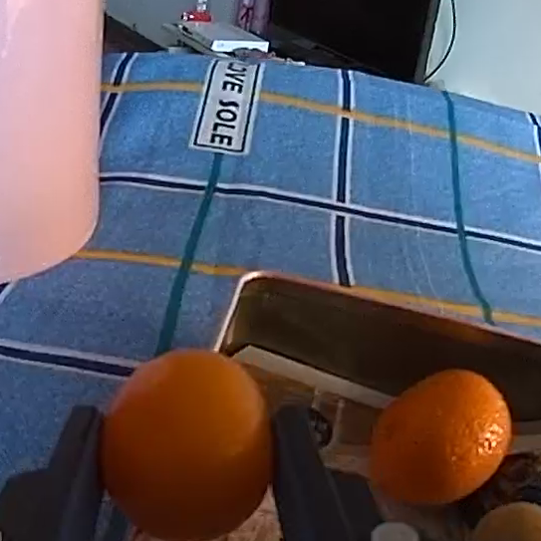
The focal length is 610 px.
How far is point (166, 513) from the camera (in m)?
0.103
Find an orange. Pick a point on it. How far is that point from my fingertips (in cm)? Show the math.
Where the fingertips would meet: at (185, 429), depth: about 13.1 cm
Orange: at (183, 453), depth: about 10.4 cm
Ahead = object depth - fingertip depth = 10.4 - 13.1 = -2.7 cm
Right of the fingertips: about 0.0 cm
Down from the fingertips: about -0.3 cm
Distance = sqrt(ahead^2 + right^2 + down^2) = sqrt((-2.7)^2 + 0.0^2 + (-0.3)^2) = 2.7 cm
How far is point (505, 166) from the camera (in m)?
0.376
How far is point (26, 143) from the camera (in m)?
0.247
